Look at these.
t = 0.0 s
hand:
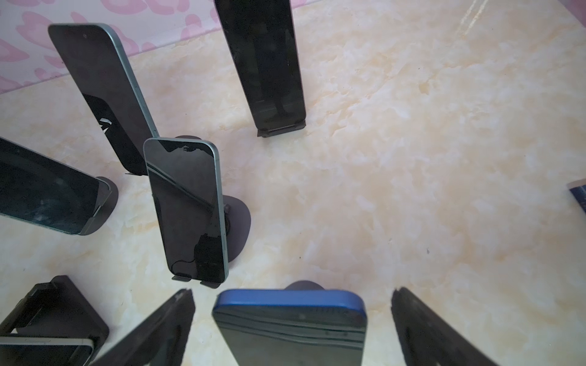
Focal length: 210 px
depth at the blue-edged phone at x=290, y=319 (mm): 91
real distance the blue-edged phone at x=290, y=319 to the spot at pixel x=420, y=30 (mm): 434
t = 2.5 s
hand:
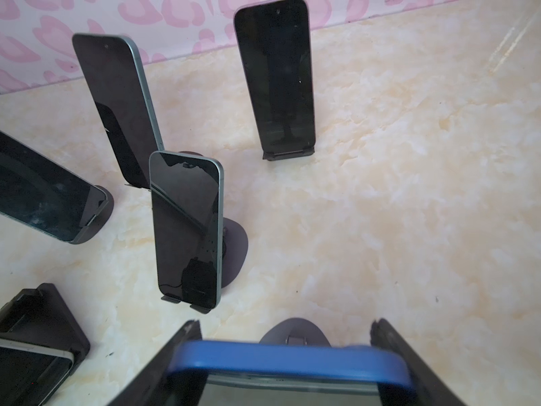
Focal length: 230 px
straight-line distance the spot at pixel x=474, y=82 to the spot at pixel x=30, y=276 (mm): 669
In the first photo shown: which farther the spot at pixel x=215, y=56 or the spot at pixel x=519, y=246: spot at pixel x=215, y=56
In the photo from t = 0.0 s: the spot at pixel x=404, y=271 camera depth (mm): 224
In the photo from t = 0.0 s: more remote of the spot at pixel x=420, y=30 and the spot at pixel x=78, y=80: spot at pixel x=420, y=30
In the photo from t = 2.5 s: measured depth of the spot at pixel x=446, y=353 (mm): 202
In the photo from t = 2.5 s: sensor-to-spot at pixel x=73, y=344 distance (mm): 265
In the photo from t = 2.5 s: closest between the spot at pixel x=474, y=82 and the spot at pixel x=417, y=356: spot at pixel x=417, y=356
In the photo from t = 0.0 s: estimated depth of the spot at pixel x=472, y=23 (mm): 324
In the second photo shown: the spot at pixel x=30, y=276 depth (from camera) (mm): 329
